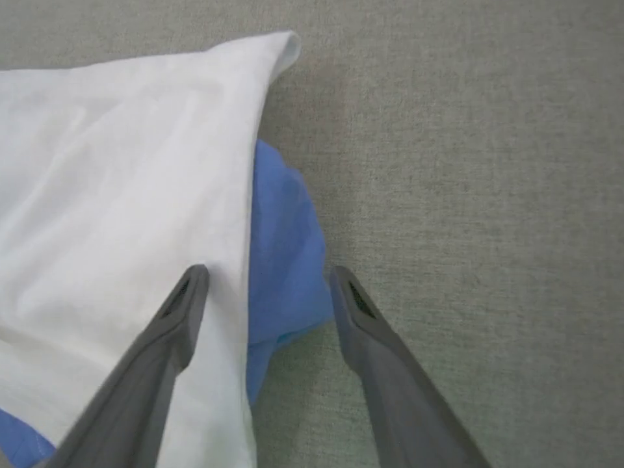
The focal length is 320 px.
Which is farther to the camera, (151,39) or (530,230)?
(151,39)

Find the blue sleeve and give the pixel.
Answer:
[283, 247]

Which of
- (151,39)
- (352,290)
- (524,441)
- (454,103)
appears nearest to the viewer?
(352,290)

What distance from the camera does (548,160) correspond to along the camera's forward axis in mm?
140

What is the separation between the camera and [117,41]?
19.6 cm

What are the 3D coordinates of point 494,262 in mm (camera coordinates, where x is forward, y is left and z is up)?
(133, -70, -11)

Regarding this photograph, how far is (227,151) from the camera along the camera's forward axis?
120 millimetres

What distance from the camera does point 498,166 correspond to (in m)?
0.142

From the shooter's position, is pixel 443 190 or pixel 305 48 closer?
pixel 443 190

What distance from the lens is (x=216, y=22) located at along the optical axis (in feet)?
0.617

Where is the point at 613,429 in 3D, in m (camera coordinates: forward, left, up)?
(0.117, -0.104, -0.067)

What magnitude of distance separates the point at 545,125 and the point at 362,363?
13.2 centimetres

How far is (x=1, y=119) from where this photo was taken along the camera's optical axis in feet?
0.532

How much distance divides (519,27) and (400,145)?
8.7 cm

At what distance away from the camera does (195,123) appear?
0.437 ft

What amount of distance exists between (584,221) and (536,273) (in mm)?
28

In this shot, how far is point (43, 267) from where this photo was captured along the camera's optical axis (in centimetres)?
13.9
